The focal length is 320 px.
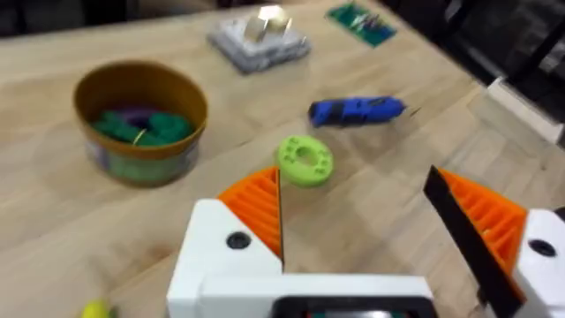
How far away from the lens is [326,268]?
0.414 meters

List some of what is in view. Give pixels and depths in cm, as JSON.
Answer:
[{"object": "bucket", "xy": [142, 119], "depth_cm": 40.6}]

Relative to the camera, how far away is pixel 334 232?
0.449 metres

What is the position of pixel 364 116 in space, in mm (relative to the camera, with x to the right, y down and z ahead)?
(152, -83, 579)

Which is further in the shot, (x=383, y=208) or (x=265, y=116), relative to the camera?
(x=265, y=116)

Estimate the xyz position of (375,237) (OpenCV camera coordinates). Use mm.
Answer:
(140, 109, 468)

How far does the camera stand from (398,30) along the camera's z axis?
92.0 centimetres

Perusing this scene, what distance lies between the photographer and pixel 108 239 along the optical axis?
352 millimetres

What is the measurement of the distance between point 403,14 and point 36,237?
1.832m

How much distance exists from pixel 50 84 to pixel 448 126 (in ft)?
2.401

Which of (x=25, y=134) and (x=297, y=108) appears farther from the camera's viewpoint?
(x=297, y=108)

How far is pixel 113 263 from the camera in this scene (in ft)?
1.117

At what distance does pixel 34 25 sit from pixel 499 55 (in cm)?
235.8

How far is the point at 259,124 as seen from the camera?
0.526 metres

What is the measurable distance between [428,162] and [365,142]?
0.135 meters

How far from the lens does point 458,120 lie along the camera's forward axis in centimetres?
73.2

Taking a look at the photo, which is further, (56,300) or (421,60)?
(421,60)

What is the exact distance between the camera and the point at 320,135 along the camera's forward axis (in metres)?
0.557
